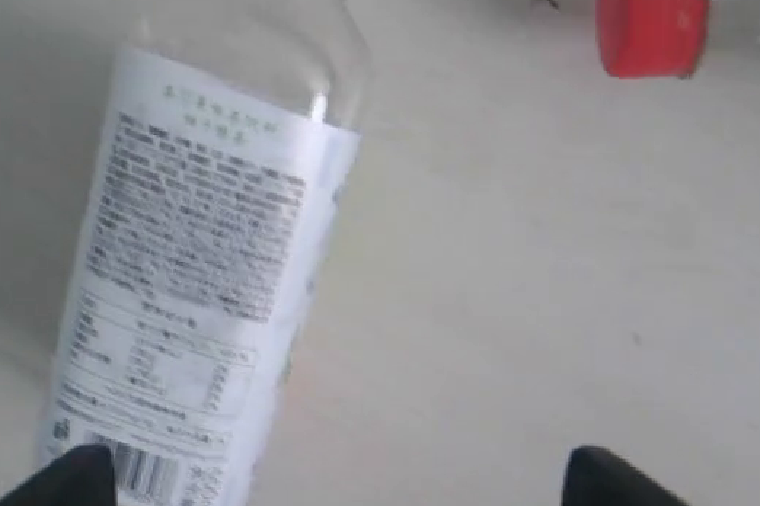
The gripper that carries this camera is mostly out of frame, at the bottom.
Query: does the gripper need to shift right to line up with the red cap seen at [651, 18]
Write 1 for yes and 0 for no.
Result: 1
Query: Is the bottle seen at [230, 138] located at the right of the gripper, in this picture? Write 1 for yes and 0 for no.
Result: 0
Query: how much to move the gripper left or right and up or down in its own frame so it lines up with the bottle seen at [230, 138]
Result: 2.5 cm left and 5.0 cm up
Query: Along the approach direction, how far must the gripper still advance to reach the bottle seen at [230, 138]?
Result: 6.7 cm
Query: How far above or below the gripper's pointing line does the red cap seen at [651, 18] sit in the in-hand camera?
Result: 7.6 cm up
